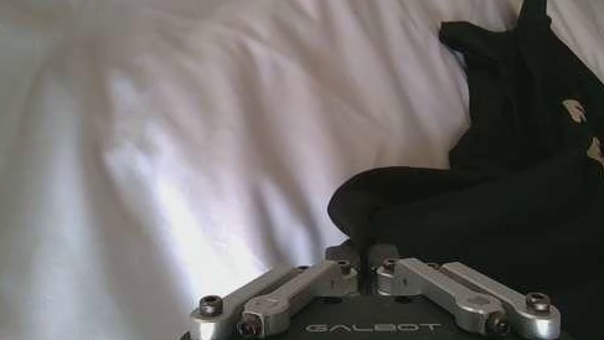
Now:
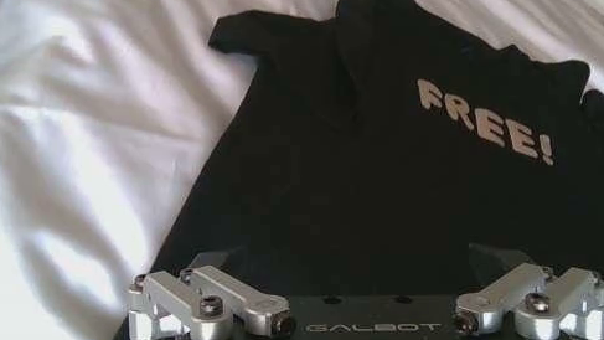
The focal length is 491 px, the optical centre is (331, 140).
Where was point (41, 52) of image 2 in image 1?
out of view
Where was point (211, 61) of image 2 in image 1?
[407, 57]
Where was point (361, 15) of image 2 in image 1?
[533, 61]
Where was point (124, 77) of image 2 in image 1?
[340, 45]
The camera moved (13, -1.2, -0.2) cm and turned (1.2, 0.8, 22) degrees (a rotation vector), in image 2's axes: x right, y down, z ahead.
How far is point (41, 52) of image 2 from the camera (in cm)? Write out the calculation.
Same point in image 1: out of view, so can't triangulate
Estimated depth ≈ 36.0 cm
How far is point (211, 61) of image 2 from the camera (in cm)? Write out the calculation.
Same point in image 1: (407, 57)
Lens distortion: small
With the camera's turn undone = (407, 57) rotated by (-1.2, -0.8, -22) degrees = (365, 46)
Parallax in x = 365 - 211 = 154 px
Pixels from centre = 365 - 331 = 34 px
Depth = (focal length * move right - pixels from centre * move ahead) / parallax = (491 * 13 - 34 * (-0.2)) / 154 = (6383 - (-6.8)) / 154 = 6389.8 / 154 = 41.5 cm
